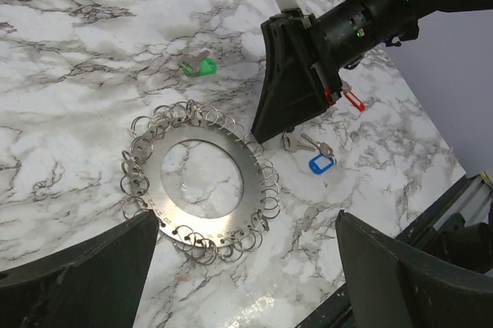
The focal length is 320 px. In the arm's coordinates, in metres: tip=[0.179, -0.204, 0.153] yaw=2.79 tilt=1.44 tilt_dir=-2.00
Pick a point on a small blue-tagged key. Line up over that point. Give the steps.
Small blue-tagged key: at (314, 165)
Spot straight below the gripper: (159, 282)
Error right in the image: about 0.171 m
Error up in the image: about 0.167 m
Image right, in the arm's axes = (cos(yaw), sin(yaw)) = (cos(2.79), sin(2.79)) = (-0.939, 0.344)
Image up, in the arm's axes = (-sin(yaw), cos(yaw)) = (-0.344, -0.939)
Move = error right * image right + error up * image up = 0.171 * (-0.939, 0.344) + 0.167 * (-0.344, -0.939) = (-0.218, -0.098) m
New position = tip + move = (0.179, -0.204) + (-0.218, -0.098) = (-0.039, -0.302) m
Distance to move = sqrt((-0.218)^2 + (-0.098)^2) = 0.239 m
Already lined up (within 0.02 m)? 0.239 >= 0.02, so no
